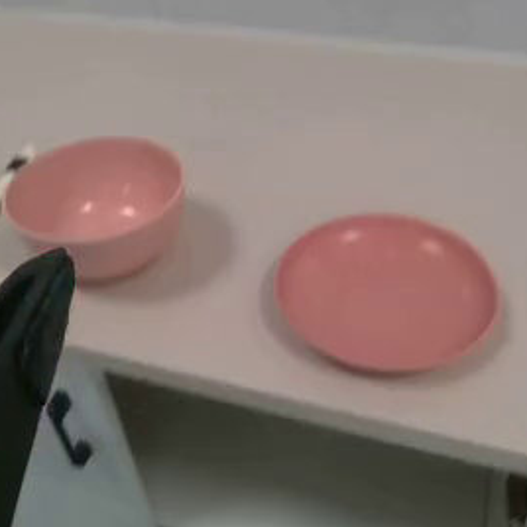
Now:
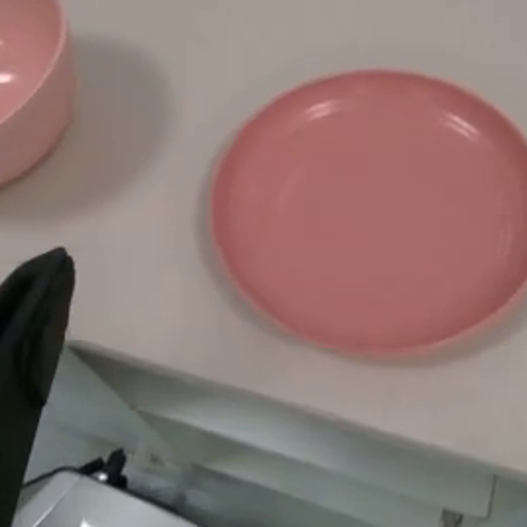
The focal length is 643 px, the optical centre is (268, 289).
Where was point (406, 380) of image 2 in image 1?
[412, 395]
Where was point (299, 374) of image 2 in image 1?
[339, 392]
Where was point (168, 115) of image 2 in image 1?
[236, 240]
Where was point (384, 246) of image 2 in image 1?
[390, 319]
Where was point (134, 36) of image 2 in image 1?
[210, 195]
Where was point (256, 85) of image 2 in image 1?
[297, 225]
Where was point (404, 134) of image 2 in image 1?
[399, 253]
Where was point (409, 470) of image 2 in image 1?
out of view
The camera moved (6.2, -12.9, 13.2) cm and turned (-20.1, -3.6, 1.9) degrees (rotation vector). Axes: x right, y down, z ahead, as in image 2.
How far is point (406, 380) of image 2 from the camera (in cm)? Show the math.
Match in image 1: (412, 395)
Lens distortion: small
Without the rotation = (412, 395) rotated by (20.1, 3.6, -1.9) degrees = (456, 161)
Parallax in y = 161 − 380 = -219 px
Pixels from centre = 161 − 289 = -128 px
Depth = (focal length × move down − pixels from centre × move ahead) / parallax = (643 × (-12.9) − (-128) × 13.2) / (-219) = (-8294.7 − (-1689.6)) / (-219) = -6605.1 / (-219) = 30.2 cm
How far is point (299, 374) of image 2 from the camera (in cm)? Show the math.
Match in image 1: (339, 392)
Lens distortion: small
Without the rotation = (339, 392) rotated by (20.1, 3.6, -1.9) degrees = (381, 161)
Parallax in y = 161 − 374 = -213 px
Pixels from centre = 161 − 289 = -128 px
Depth = (focal length × move down − pixels from centre × move ahead) / parallax = (643 × (-12.9) − (-128) × 13.2) / (-213) = (-8294.7 − (-1689.6)) / (-213) = -6605.1 / (-213) = 31.0 cm
